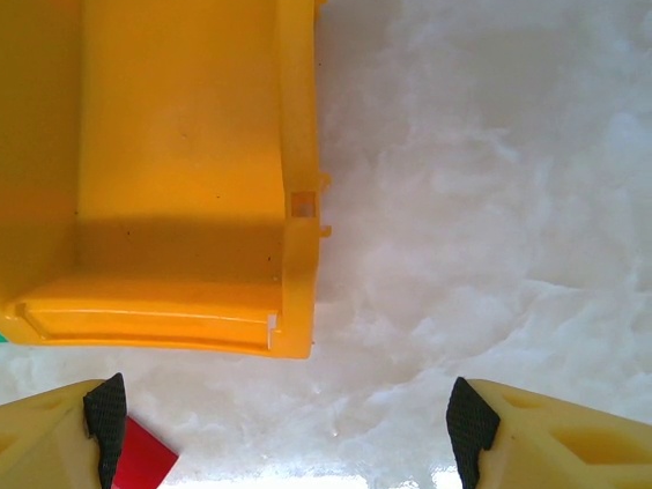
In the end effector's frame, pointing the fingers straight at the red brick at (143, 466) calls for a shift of 6.1 cm to the left and 10.7 cm down.
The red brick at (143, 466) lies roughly 14.0 cm from the fingertips.
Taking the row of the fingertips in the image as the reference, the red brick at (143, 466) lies below it.
